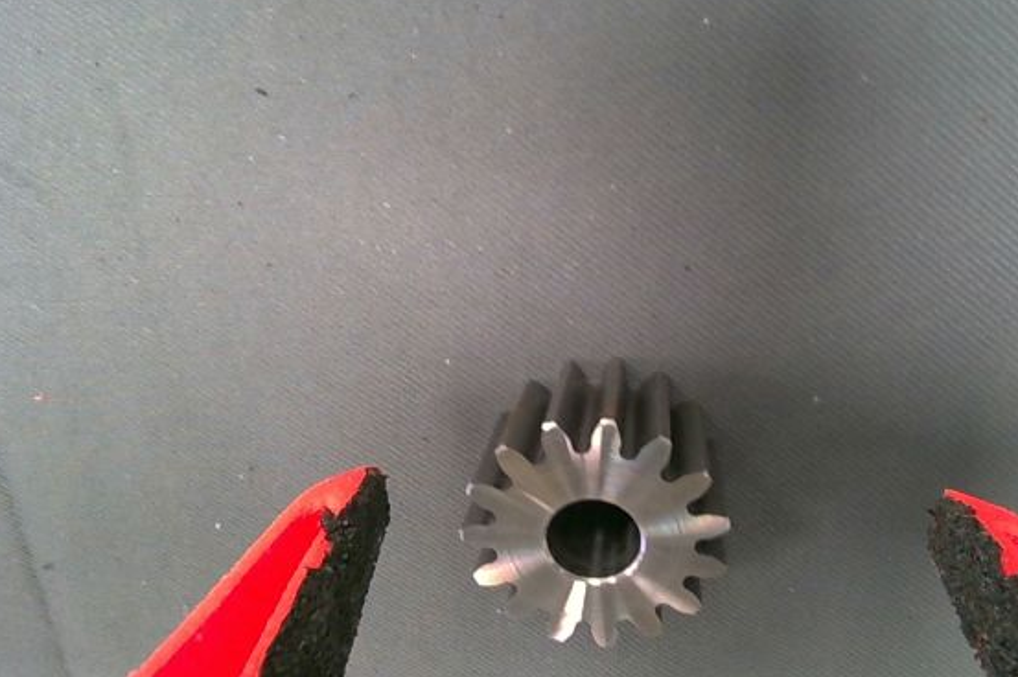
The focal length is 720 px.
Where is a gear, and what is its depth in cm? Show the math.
Pixel: (591, 479)
Endpoints: (463, 538), (707, 473)
Span in the image = sqrt((707 - 463)^2 + (538 - 473)^2) = 253 px
Real span: about 3.8 cm
Depth = focal length * real span / span in the image = 720 * 3.8 / 253 = 10.8 cm
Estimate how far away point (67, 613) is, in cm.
15.2
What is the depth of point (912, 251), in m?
0.113
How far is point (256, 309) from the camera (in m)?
0.124
